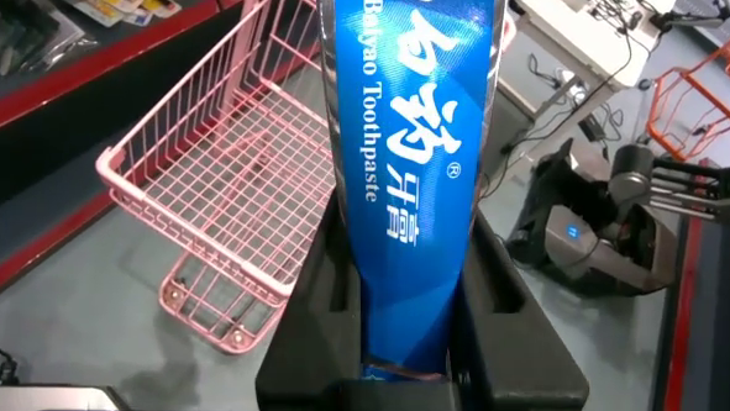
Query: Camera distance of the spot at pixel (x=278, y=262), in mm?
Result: 1287 mm
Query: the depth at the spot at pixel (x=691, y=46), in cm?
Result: 289.8 cm
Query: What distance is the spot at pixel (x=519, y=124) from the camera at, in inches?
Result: 74.7 in
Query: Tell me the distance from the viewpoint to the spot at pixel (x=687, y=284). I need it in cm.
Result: 188.5 cm
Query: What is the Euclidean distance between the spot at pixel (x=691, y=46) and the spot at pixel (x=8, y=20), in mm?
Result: 3738 mm
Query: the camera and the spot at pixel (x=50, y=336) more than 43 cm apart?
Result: yes
